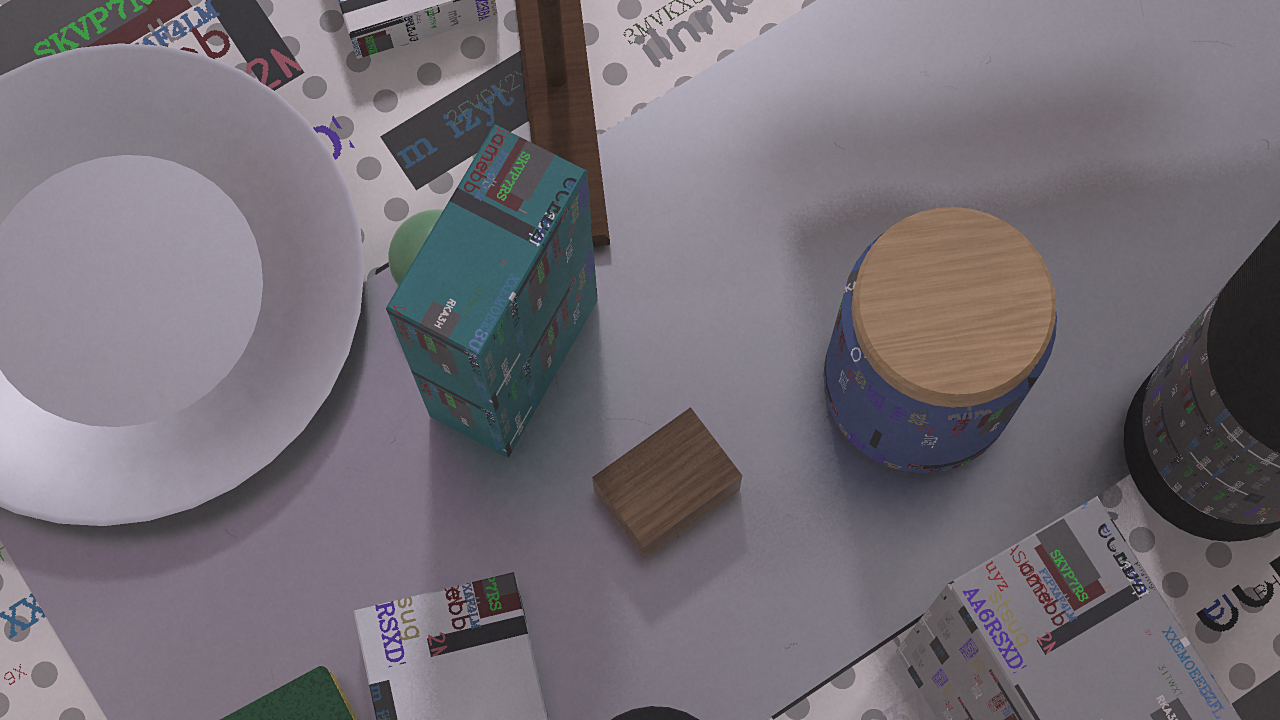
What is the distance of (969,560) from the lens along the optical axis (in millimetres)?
982

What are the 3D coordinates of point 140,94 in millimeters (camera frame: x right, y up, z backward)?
(-228, 121, -1026)

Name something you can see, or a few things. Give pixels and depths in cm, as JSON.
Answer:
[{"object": "box", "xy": [499, 290], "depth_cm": 83.4}, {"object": "block", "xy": [667, 482], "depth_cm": 96.1}]

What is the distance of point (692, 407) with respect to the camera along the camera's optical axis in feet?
3.282

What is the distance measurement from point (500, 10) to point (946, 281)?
283 mm

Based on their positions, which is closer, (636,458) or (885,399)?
(885,399)

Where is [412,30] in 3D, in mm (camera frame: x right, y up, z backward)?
(-105, 152, -1034)

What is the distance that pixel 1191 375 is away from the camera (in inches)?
34.25

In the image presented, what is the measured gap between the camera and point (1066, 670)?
791mm

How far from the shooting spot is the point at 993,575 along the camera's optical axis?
2.625 feet

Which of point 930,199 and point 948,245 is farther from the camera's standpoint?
point 930,199

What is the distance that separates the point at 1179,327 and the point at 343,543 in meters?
0.385

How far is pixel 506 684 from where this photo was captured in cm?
94.1

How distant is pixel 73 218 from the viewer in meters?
1.021

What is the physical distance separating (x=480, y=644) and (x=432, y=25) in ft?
0.952

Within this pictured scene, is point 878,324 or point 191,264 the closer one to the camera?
point 878,324

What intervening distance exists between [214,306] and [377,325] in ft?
0.242

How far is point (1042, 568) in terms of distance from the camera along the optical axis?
0.801 meters
